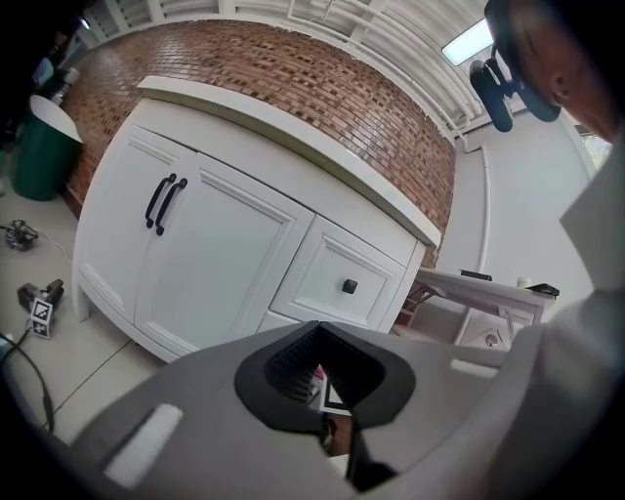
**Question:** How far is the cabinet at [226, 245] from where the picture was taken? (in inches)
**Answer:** Roughly 10.4 inches

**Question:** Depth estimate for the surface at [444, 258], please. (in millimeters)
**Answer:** Roughly 1003 millimeters

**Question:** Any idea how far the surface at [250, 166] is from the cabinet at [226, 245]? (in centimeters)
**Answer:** Roughly 16.7 centimeters

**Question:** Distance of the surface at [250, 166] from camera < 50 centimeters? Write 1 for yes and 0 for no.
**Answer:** 1

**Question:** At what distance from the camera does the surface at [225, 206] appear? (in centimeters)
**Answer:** Roughly 25.8 centimeters

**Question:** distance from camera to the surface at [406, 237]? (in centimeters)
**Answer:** Roughly 36.6 centimeters

